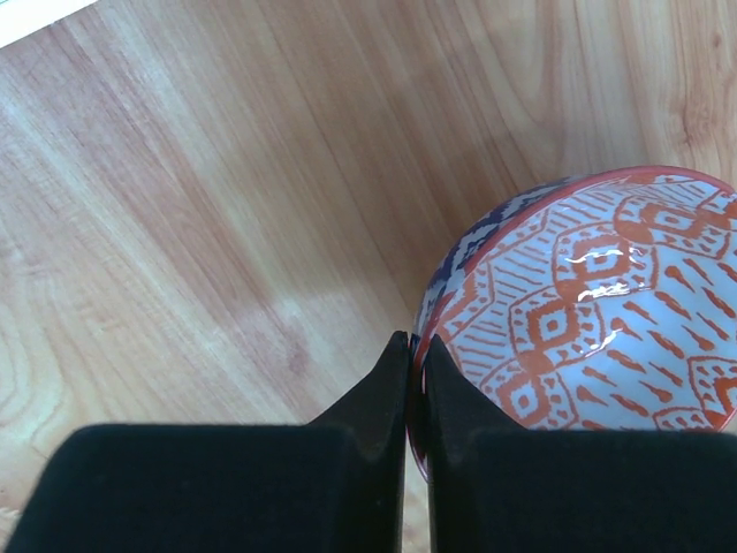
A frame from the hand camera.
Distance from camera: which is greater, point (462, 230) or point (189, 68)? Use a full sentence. Of point (462, 230) and point (189, 68), the more remote from the camera is point (462, 230).
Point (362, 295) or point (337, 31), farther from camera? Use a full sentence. Between point (362, 295) and point (337, 31), the more distant from the lens is point (362, 295).
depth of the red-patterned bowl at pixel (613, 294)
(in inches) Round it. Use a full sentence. Measured from the camera, the red-patterned bowl at pixel (613, 294) is 6 inches away.
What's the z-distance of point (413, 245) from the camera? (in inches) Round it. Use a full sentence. Point (413, 245) lies at roughly 7 inches from the camera.
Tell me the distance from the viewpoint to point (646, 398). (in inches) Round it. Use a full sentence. In this image, the depth of point (646, 398) is roughly 6 inches.
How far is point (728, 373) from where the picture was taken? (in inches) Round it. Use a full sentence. From where the picture was taken, point (728, 373) is about 6 inches away.
